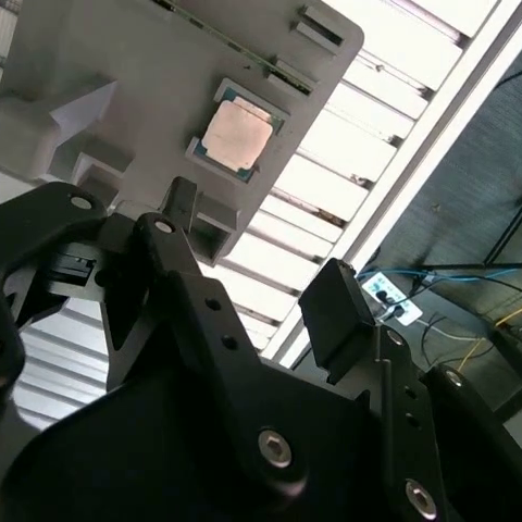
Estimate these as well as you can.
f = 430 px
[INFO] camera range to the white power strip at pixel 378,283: 52.8 inches
